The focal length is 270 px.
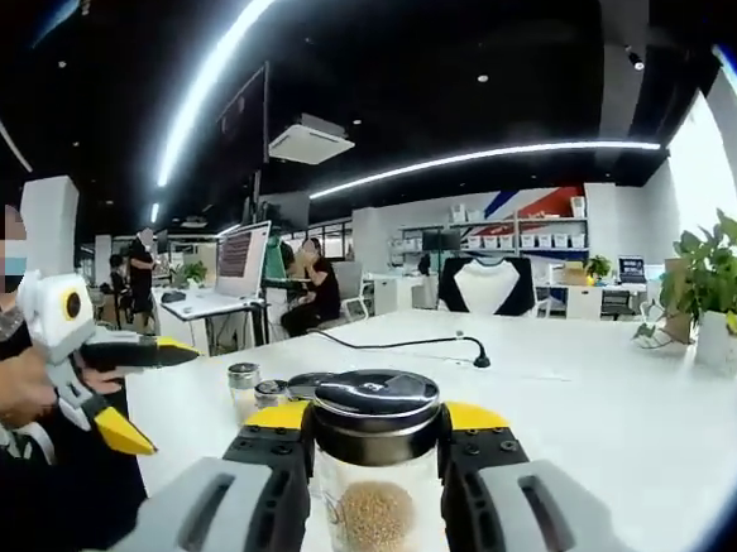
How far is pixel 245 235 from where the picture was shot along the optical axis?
0.84 metres

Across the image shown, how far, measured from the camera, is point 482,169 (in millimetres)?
4406

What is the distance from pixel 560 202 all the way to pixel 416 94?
3430 millimetres

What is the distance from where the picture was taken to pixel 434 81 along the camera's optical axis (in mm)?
2104

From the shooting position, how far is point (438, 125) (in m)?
2.99

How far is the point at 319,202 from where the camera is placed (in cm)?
576.3

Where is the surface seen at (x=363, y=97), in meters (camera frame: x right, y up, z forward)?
(-0.069, 1.961, 2.456)

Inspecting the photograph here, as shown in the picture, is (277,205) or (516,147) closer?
(277,205)

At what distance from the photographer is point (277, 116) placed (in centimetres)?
267.6

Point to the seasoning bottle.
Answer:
(371, 523)

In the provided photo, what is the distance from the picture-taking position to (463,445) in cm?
6.7

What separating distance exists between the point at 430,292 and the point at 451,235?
1.01m

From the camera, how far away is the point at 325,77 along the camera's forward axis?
6.774 ft

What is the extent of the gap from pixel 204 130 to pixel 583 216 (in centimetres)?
594.0

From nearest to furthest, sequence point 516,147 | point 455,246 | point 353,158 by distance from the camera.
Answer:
point 516,147, point 455,246, point 353,158

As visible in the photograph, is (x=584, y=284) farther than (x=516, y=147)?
No

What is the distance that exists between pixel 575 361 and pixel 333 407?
61.2 cm

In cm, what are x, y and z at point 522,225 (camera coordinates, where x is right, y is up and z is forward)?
(288.0, 97.2, 434.0)
